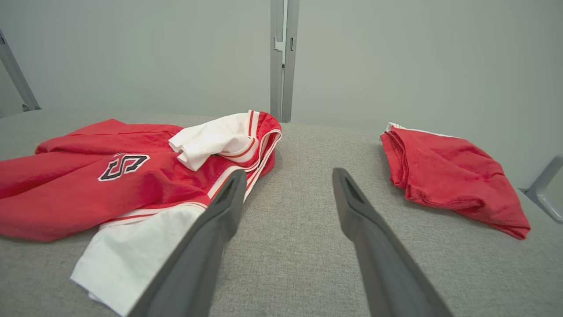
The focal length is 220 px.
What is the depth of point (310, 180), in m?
0.289
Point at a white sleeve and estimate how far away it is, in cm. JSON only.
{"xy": [220, 137], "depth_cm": 26.1}
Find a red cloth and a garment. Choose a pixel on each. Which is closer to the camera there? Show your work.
Red cloth: pixel (450, 177), depth ≈ 27.1 cm
Garment: pixel (135, 240), depth ≈ 17.9 cm
Depths: 17.9 < 27.1
Closer to the camera: garment
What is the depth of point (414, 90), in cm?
65.9
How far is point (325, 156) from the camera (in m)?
0.343
